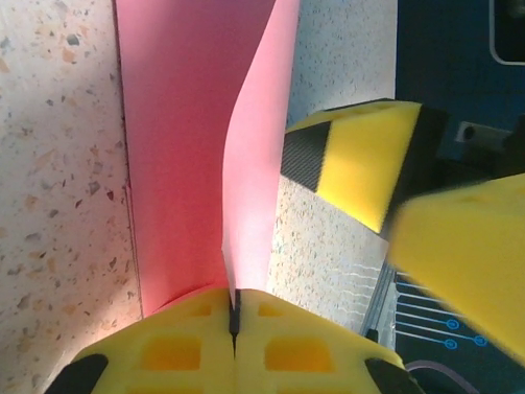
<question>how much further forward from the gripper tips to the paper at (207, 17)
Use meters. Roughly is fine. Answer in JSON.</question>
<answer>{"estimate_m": 0.05}</answer>
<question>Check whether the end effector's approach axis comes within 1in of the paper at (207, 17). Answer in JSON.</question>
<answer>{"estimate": false}</answer>
